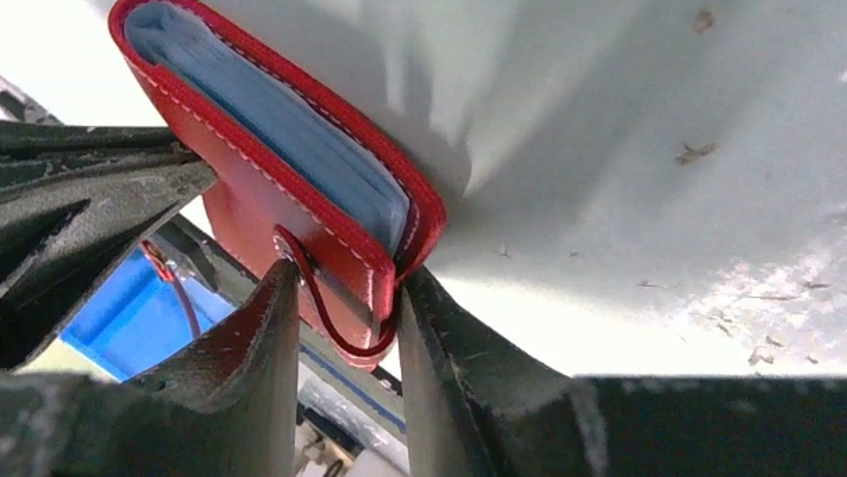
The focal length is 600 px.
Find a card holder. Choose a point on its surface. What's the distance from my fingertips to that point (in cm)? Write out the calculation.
Where the fingertips would meet: pixel (352, 266), depth: about 14.9 cm
Card holder: pixel (239, 160), depth: about 12.0 cm
Forward = object depth - fingertip depth = 12.0 - 14.9 = -2.9 cm
Right of the fingertips: about -2.2 cm
Down from the fingertips: about -2.5 cm
Straight-line distance = sqrt(forward^2 + right^2 + down^2) = sqrt((-2.9)^2 + (-2.2)^2 + (-2.5)^2) = 4.4 cm
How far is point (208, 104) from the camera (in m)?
0.12
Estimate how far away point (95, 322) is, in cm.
62.1
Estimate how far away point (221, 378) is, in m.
0.07
